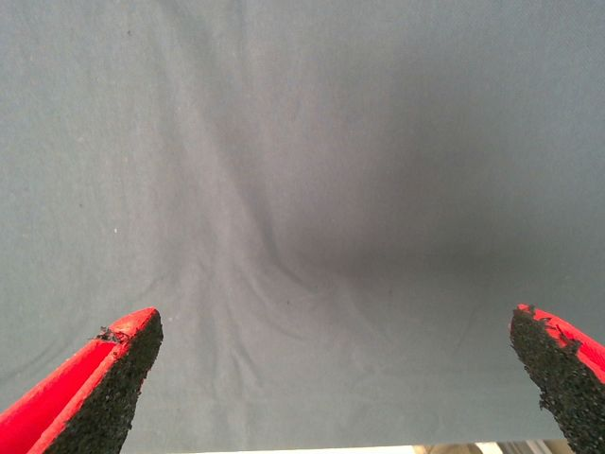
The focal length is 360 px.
the surface at (x=373, y=210) z-depth: 20.0 cm
Euclidean distance the surface at (x=330, y=335) to the surface at (x=450, y=282): 8.1 cm
z offset the surface at (x=450, y=282) from the surface at (x=510, y=113): 3.5 cm
